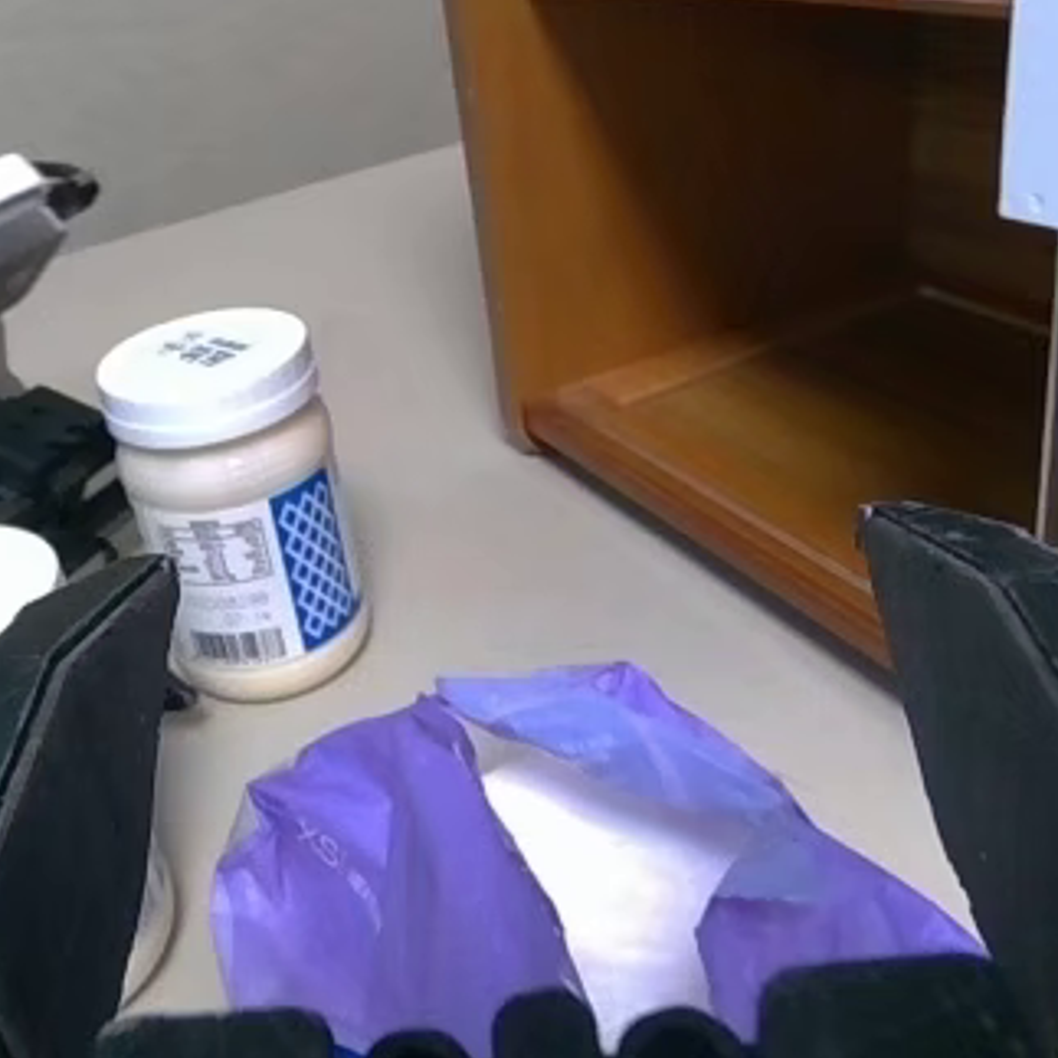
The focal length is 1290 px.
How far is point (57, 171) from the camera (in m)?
0.357
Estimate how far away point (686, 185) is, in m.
0.395
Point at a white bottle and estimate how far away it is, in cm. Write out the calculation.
Pixel: (217, 417)
Edge pixels: (191, 316), (286, 697)
Apparent size = sqrt((286 - 191)**2 + (697 - 316)**2) = 393 px
True size ~ 9.8 cm
Distance = focal length * true size / apparent size = 1290 * 9.8 / 393 = 32.2 cm
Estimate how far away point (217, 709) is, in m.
0.322
